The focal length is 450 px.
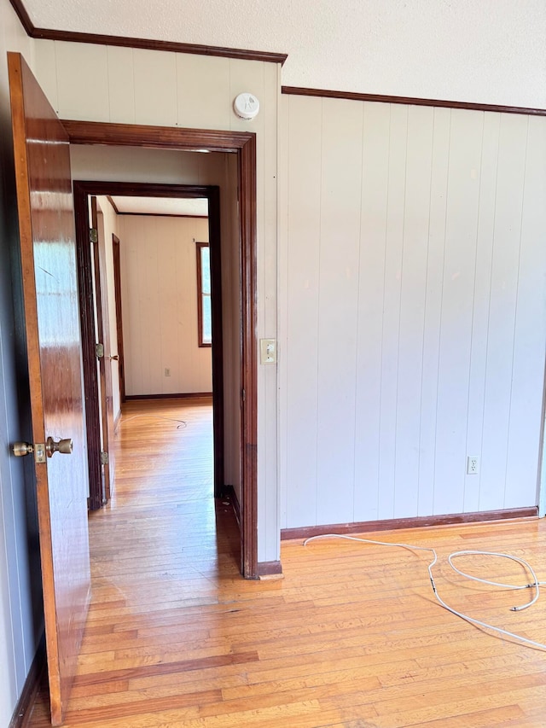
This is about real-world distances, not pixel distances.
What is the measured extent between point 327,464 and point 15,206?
200 centimetres

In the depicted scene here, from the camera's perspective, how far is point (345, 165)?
8.11 ft

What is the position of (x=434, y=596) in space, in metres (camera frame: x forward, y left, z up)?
(2.17, -0.78, -1.12)

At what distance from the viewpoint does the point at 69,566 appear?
1662mm

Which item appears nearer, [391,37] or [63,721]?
[63,721]

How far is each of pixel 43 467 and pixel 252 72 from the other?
186cm

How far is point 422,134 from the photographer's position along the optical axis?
100 inches

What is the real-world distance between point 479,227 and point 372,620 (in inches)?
87.5

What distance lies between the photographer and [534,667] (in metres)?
1.74

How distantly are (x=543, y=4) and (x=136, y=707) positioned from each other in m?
2.98

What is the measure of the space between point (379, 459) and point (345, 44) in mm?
2143

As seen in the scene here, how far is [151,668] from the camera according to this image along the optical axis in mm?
1729

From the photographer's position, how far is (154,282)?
6.36 m

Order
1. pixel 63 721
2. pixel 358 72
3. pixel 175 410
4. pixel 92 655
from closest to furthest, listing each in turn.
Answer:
pixel 63 721 → pixel 92 655 → pixel 358 72 → pixel 175 410

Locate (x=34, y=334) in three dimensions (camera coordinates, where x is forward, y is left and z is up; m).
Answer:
(1.31, 0.69, 0.09)

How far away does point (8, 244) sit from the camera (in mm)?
1525

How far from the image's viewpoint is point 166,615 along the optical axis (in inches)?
79.9

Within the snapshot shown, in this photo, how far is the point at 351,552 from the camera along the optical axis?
2.56 meters

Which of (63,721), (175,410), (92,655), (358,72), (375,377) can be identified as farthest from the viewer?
(175,410)

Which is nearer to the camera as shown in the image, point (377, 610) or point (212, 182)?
point (377, 610)

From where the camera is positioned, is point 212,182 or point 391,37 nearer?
point 391,37

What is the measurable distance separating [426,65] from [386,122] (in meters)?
0.37

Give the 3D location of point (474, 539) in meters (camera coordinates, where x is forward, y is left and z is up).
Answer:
(2.73, -1.22, -1.06)
